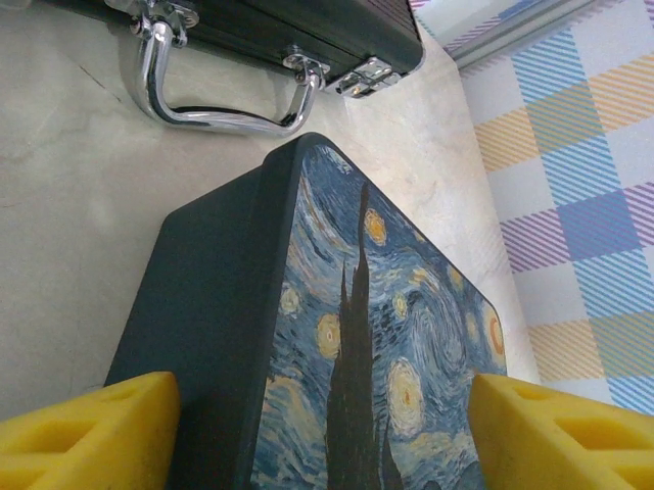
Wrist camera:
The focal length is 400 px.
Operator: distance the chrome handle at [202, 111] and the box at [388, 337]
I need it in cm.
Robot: 12.5 cm
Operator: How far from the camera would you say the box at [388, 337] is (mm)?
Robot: 125 mm
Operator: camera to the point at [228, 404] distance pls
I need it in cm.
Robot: 8.3 cm
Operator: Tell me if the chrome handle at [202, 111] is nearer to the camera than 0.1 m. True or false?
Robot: false
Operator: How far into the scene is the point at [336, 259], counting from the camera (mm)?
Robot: 113 mm
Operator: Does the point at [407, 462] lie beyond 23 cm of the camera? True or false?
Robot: false
